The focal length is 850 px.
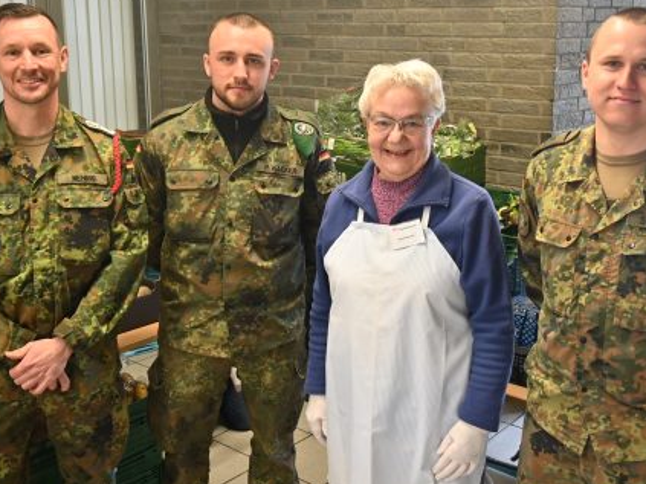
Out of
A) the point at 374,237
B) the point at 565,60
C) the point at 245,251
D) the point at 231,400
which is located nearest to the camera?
the point at 374,237

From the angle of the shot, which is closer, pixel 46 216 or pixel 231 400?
pixel 46 216

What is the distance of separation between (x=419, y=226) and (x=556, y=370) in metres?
0.46

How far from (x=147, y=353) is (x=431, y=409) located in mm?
3028

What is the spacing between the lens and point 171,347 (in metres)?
2.60

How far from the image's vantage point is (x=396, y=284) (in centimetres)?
205

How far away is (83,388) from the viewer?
2.38 meters

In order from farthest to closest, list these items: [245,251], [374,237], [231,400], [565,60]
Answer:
[565,60]
[231,400]
[245,251]
[374,237]

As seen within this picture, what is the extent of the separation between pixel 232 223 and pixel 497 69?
2.18 metres

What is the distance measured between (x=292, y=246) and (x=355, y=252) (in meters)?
0.55

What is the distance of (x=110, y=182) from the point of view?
2402 mm

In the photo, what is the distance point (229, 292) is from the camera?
2542 millimetres

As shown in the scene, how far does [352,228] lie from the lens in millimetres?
2132

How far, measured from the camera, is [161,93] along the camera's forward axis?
575 cm

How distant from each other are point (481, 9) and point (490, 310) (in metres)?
2.57

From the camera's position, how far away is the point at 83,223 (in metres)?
2.36

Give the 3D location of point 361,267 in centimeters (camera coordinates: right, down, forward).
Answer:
(9, 6, 210)

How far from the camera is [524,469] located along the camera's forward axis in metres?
2.08

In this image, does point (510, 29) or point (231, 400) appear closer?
point (231, 400)

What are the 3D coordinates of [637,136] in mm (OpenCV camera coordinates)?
(710, -238, 1901)

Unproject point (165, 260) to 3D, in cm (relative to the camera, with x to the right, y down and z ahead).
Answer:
(-48, 5, 262)

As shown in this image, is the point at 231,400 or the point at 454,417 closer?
the point at 454,417

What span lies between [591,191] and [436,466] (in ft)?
2.49
